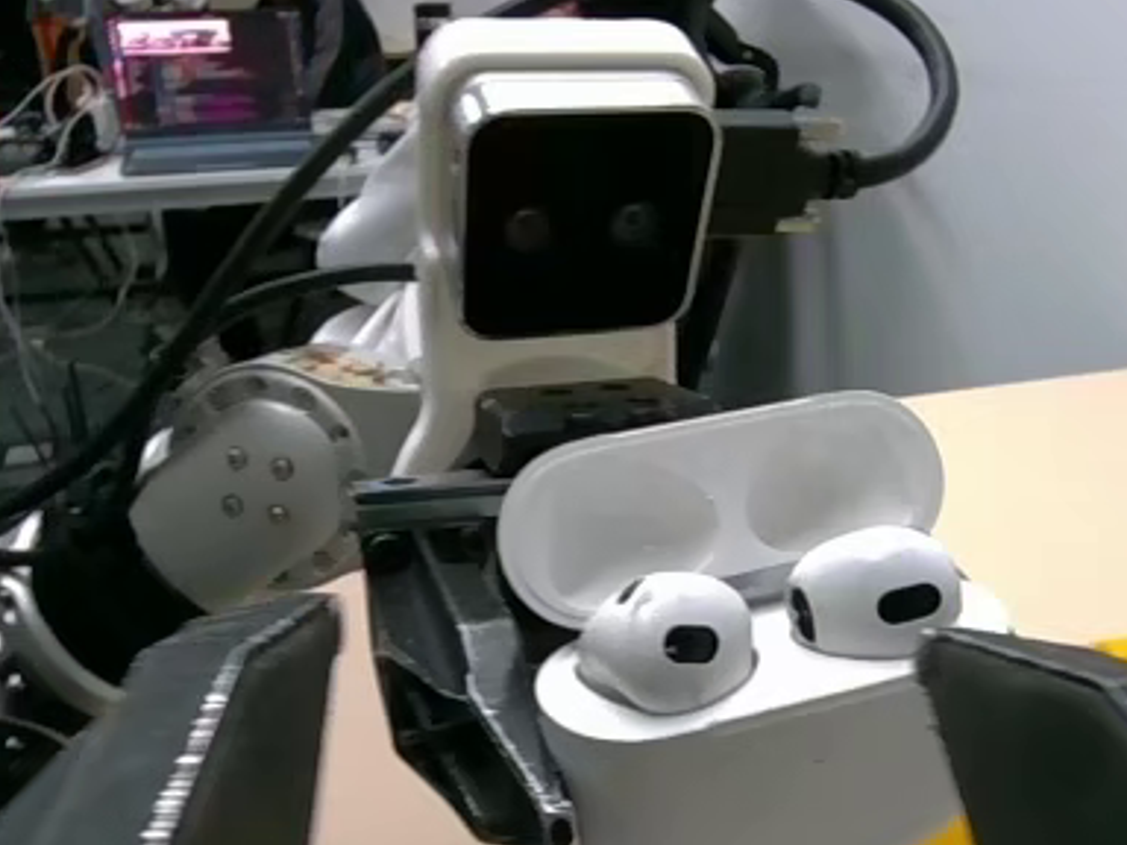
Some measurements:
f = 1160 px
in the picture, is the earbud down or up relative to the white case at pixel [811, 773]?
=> up
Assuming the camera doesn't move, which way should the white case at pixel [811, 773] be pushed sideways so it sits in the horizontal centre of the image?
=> left
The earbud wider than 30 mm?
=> no
